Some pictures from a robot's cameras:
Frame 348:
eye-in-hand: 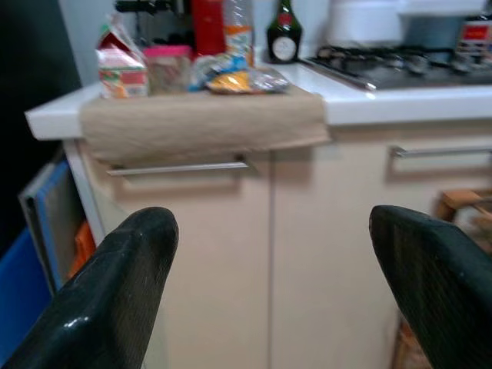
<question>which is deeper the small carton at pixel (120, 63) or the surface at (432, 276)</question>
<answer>the small carton at pixel (120, 63)</answer>
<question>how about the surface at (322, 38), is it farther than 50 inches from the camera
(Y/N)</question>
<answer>N</answer>
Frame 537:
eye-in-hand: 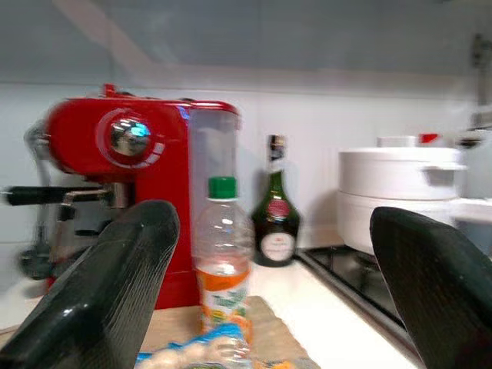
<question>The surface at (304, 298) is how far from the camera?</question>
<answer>approx. 17.0 inches</answer>
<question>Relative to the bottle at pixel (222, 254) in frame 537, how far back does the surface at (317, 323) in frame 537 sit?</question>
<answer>approx. 3.2 inches</answer>
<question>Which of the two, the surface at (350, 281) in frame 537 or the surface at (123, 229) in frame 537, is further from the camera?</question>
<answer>the surface at (350, 281) in frame 537</answer>
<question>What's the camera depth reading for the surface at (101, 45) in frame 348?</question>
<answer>approx. 16.9 inches</answer>
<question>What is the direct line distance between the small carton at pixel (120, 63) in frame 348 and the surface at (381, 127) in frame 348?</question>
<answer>approx. 15.5 inches</answer>
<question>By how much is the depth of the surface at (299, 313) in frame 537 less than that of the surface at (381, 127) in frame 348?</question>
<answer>3.0 inches</answer>
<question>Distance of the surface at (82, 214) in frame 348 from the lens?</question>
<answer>approx. 19.9 inches</answer>
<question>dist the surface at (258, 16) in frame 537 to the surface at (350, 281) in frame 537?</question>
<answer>approx. 20.6 inches</answer>
